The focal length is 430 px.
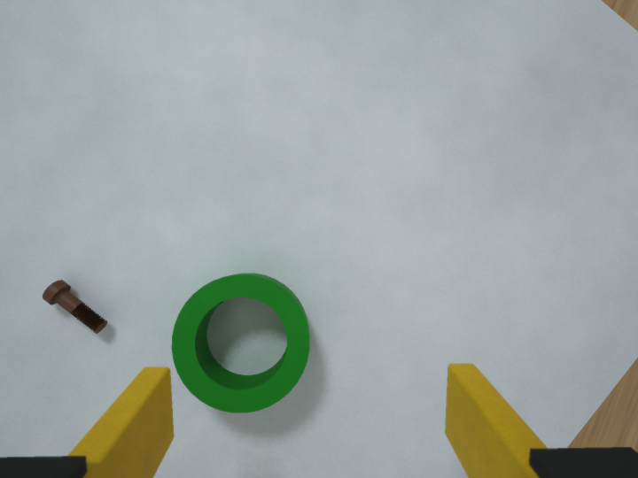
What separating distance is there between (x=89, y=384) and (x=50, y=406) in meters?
0.02

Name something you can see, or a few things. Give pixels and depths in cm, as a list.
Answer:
- bolt (73, 305): 16.0 cm

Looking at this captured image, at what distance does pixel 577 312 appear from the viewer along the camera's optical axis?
17.5 centimetres

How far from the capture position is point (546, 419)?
17.2cm

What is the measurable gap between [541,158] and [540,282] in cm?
5.1

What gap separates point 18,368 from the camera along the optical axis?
165 millimetres

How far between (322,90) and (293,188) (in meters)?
0.04

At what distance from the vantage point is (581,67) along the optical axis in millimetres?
180

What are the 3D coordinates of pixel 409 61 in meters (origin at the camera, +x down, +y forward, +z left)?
(-0.073, 0.177, -0.037)

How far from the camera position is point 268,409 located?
0.17 m

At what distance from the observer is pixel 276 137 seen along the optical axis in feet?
0.57

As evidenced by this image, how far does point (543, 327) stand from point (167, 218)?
0.514 feet

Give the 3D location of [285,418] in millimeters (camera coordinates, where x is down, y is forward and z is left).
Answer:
(70, 168, 13)

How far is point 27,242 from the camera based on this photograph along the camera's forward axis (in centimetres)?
16.8

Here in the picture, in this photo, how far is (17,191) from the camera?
16.9 centimetres
